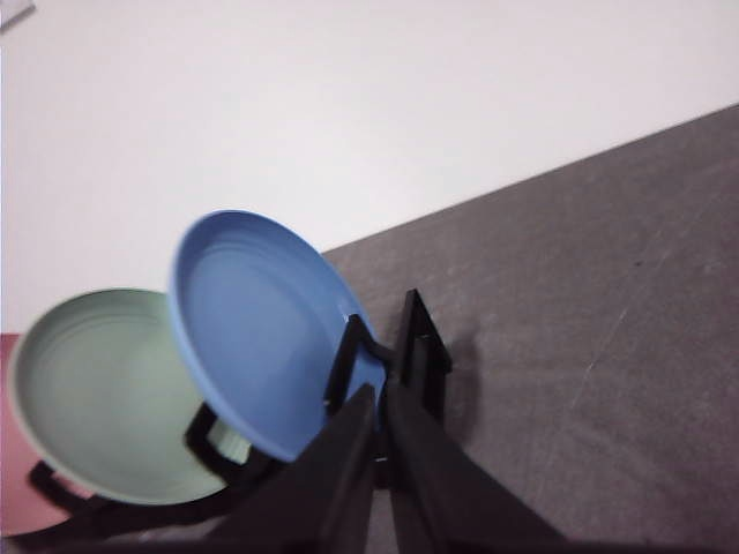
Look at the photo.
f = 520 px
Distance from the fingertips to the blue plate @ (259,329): 0.268 m.
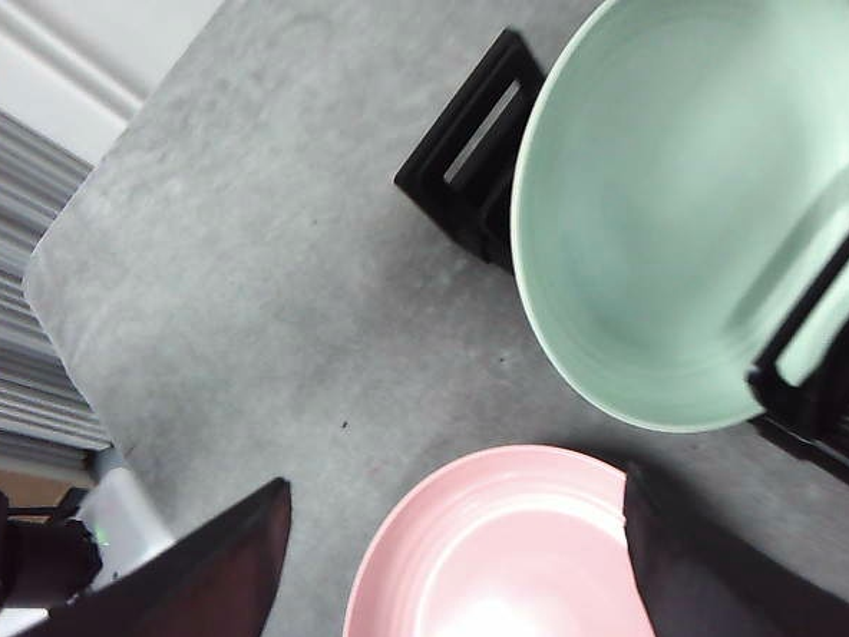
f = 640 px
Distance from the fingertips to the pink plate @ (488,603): 0.258 m.
